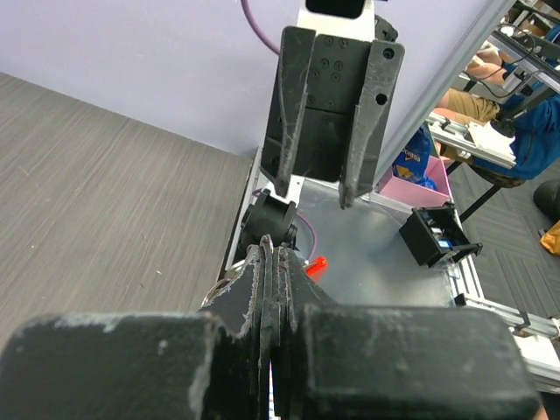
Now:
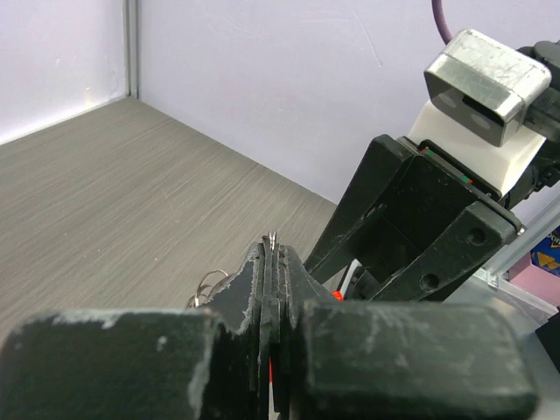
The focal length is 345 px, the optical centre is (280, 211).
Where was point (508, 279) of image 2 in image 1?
[378, 191]
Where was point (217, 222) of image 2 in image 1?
[95, 192]
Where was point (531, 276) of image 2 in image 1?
[394, 185]
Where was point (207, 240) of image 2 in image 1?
[89, 213]
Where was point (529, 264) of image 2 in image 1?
[392, 176]
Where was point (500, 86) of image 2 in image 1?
moved
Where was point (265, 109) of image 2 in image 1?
[123, 57]
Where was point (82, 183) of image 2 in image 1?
out of view
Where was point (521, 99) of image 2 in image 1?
moved
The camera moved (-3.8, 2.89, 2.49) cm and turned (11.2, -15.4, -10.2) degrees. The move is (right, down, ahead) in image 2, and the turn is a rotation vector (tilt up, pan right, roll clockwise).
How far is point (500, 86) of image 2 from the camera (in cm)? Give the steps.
In image 1: it moved, so can't triangulate
Estimated depth ≈ 13.2 cm
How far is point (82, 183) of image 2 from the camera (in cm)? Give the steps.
In image 1: out of view, so can't triangulate
Estimated depth ≈ 64.8 cm
